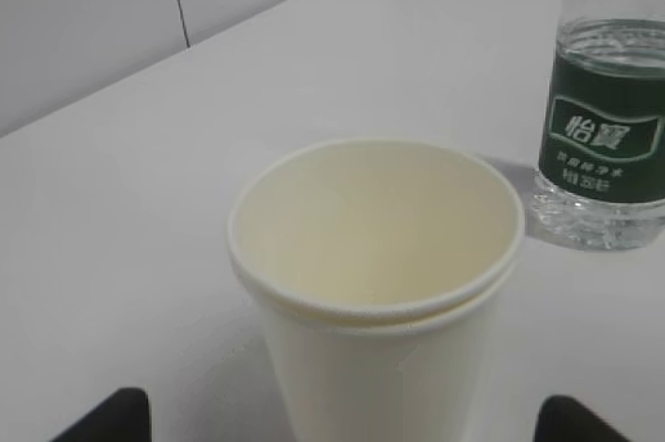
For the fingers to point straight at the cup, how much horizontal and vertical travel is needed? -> Right by 0.6 centimeters, up by 1.4 centimeters
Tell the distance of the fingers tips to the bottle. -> Roughly 17.9 centimeters
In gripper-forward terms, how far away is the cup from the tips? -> Roughly 1.4 centimeters
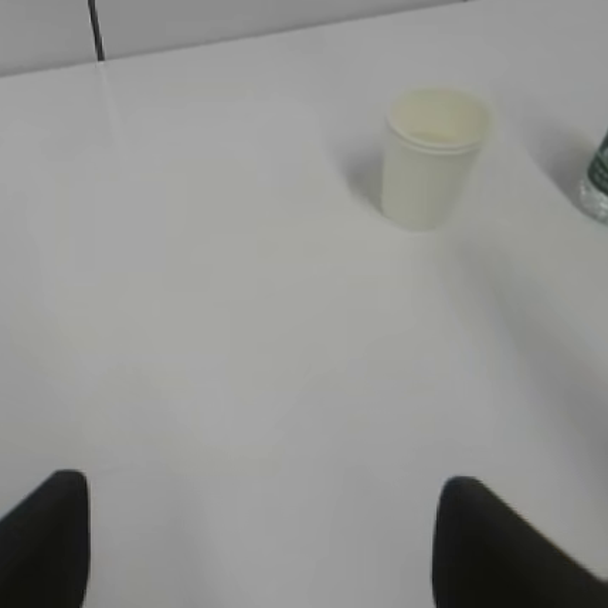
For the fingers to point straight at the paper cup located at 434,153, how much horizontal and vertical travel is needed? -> Right by 11.3 centimeters, up by 0.6 centimeters
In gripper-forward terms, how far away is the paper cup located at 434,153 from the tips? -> Roughly 36.7 centimeters
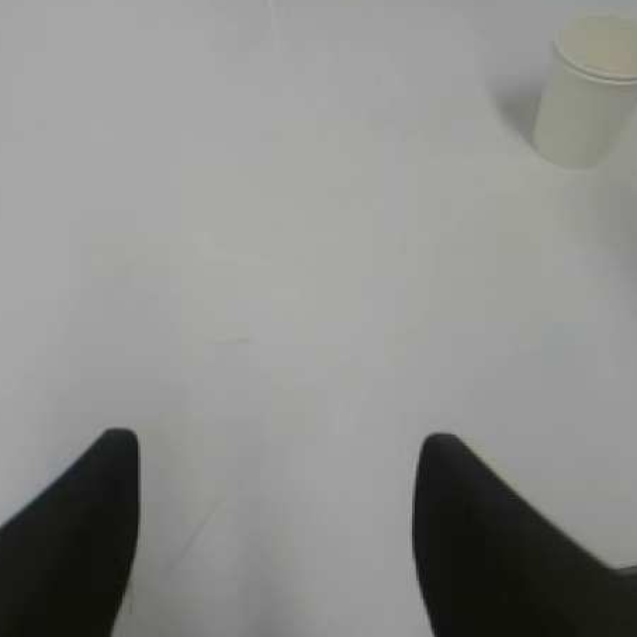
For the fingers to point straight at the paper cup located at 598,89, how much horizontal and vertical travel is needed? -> Right by 20.5 centimeters, up by 2.3 centimeters
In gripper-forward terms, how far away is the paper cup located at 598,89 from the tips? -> Roughly 36.0 centimeters
